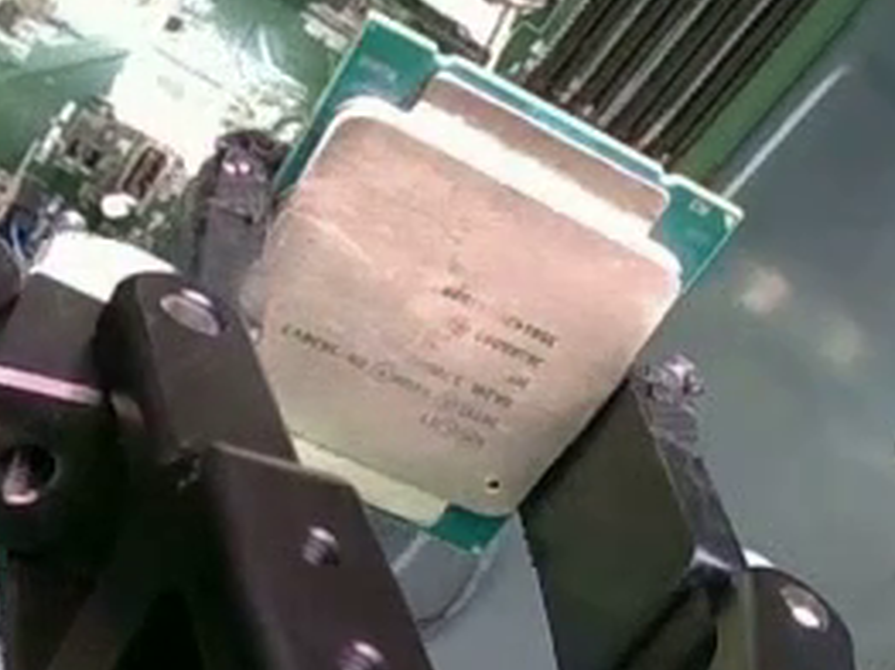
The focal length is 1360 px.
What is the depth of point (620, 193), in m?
0.146
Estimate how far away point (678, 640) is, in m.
0.127
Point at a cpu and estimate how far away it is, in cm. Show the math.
Location: (476, 323)
Edges: (275, 201), (613, 387)
Apparent span = √((613 − 275)² + (387 − 201)²) = 386 px
Physical span ≈ 4.3 cm
Distance = focal length × physical span / apparent span = 1360 × 4.3 / 386 = 15.2 cm
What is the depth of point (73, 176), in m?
0.293
